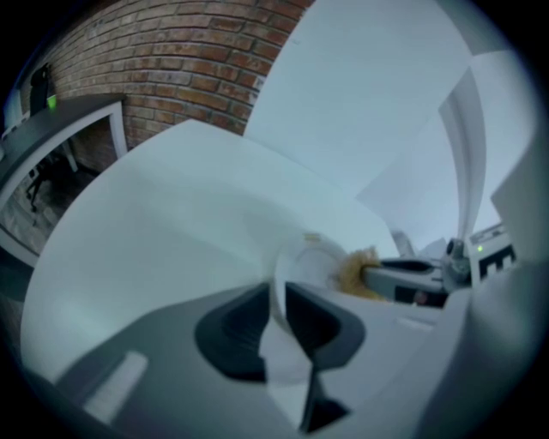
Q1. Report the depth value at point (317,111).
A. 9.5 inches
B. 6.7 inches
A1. A

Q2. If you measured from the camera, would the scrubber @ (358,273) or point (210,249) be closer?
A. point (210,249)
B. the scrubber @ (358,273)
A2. A

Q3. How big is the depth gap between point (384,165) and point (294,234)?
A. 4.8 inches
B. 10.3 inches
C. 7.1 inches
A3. A

